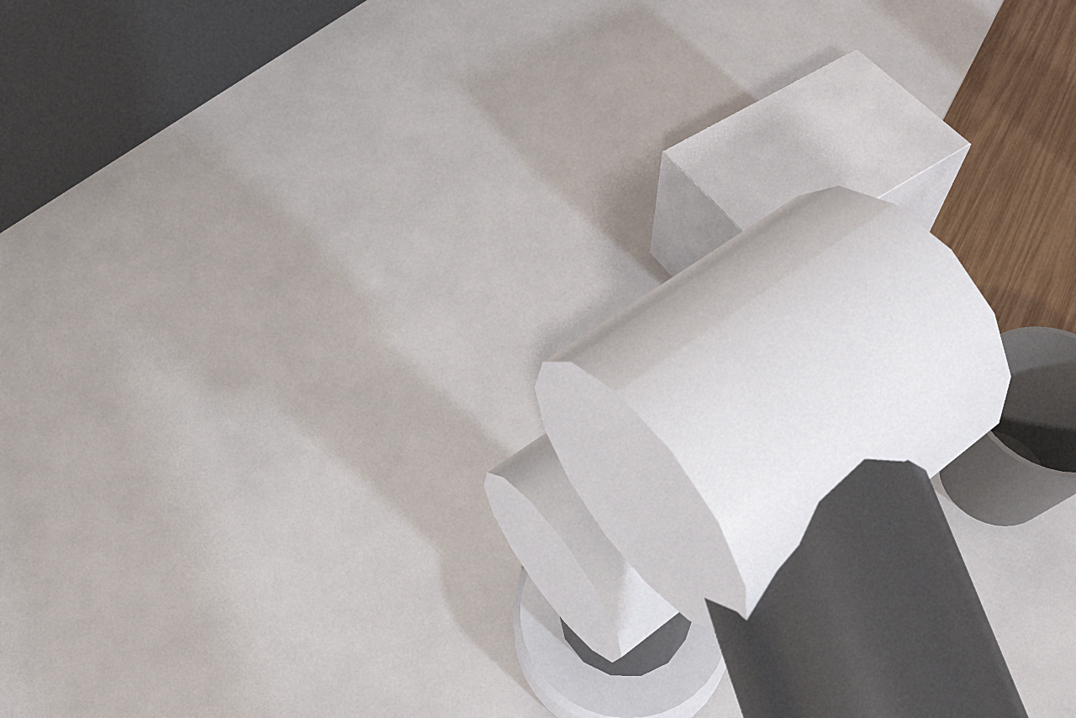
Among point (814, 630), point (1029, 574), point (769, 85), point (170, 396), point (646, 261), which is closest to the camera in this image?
point (814, 630)

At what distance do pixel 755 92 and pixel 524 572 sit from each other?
0.423 metres

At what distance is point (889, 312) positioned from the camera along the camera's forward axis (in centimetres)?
26.5

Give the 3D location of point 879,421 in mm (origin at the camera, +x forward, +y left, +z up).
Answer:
(261, -84, -15)

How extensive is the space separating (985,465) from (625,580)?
270 mm

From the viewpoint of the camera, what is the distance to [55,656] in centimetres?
57.3

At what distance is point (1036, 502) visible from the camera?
0.560 m

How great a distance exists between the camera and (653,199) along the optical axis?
73.6 cm

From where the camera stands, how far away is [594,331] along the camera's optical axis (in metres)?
0.287

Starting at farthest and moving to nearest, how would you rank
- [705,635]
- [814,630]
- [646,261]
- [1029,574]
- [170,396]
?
1. [646,261]
2. [170,396]
3. [1029,574]
4. [705,635]
5. [814,630]

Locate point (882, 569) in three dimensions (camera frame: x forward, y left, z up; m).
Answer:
(0.252, -0.082, -0.050)

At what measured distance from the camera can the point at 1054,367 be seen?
1.909 feet

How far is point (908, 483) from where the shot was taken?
0.870 feet

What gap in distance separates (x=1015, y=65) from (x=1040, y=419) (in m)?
0.327

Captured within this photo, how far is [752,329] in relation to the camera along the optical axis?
0.858 ft

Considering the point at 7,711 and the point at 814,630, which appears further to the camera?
the point at 7,711

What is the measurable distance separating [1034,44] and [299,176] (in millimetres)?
565

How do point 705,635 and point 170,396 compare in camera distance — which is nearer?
point 705,635

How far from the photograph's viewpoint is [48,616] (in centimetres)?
58.5

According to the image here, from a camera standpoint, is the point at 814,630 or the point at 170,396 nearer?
the point at 814,630

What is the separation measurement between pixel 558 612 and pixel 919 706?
21.9 centimetres

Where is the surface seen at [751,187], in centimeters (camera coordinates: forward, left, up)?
(61.0, -12.3, 9.9)

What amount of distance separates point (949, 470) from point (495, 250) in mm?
317
